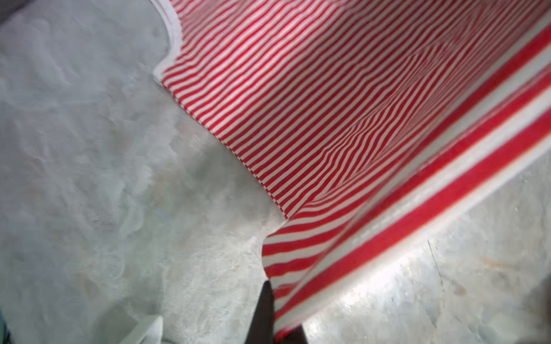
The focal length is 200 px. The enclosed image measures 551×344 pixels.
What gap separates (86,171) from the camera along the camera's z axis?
245 millimetres

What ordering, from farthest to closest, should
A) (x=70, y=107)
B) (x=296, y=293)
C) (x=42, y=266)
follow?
(x=70, y=107), (x=42, y=266), (x=296, y=293)

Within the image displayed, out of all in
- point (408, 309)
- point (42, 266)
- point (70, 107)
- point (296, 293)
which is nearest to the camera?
point (296, 293)

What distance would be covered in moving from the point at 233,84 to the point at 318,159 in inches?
5.33

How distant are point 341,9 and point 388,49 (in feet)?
0.25

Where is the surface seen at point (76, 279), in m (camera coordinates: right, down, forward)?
(-0.233, 0.118, 0.226)

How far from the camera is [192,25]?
268 mm

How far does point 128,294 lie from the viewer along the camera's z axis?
221mm

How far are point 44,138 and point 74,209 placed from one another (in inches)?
3.95

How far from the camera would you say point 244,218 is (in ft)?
0.75

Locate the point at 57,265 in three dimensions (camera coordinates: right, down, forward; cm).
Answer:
(-25.8, 10.4, 22.9)

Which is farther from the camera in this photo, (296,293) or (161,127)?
(161,127)

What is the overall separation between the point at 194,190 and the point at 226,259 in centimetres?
8.4

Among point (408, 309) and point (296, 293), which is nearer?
point (296, 293)

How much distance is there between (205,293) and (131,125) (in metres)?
0.21

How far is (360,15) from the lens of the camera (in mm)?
247

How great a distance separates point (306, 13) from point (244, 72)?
0.10m

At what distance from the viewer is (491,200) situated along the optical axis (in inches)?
8.62

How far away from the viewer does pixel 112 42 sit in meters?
0.27

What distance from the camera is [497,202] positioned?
0.716 feet

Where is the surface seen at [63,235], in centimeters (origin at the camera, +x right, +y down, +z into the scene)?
(-25.6, 7.2, 23.4)

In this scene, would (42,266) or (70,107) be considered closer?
(42,266)

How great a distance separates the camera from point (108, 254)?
0.23 m
